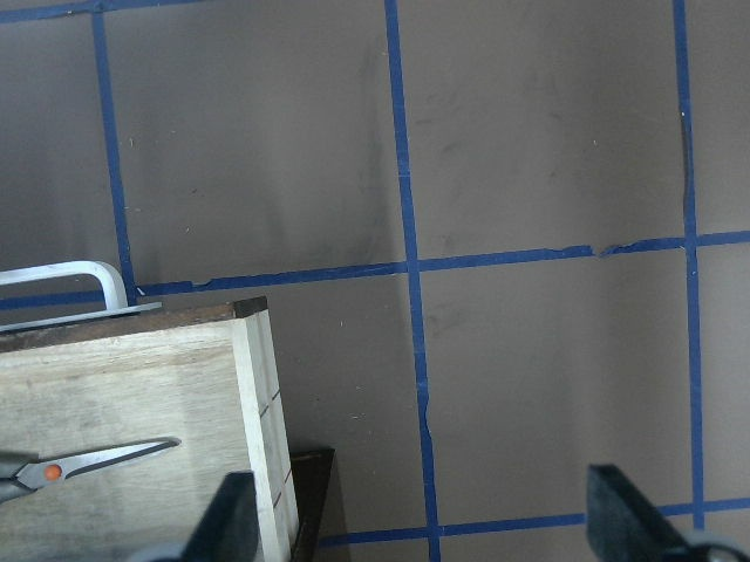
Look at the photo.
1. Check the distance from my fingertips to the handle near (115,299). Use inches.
9.1
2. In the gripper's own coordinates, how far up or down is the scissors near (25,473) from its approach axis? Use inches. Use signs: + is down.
3.3
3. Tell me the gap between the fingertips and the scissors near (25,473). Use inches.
12.1
